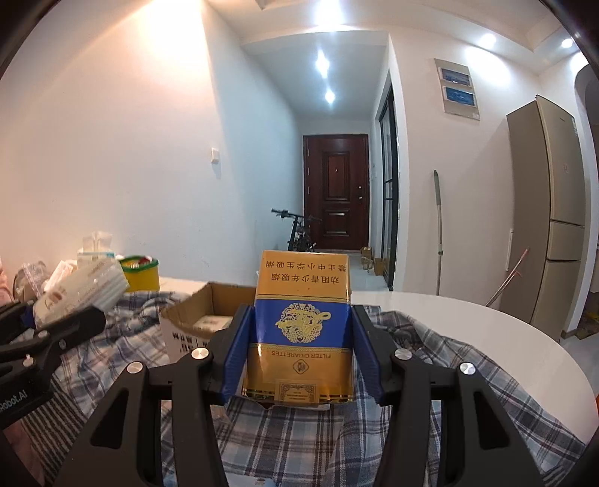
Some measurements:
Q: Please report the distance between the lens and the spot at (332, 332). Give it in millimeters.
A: 104 mm.
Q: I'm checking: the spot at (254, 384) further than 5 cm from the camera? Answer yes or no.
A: Yes.
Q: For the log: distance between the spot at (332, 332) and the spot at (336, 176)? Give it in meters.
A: 4.210 m.
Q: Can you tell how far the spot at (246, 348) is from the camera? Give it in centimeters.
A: 9.8 cm.
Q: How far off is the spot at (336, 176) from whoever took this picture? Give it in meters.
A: 4.023 m.
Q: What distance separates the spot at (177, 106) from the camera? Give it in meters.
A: 0.926 m.
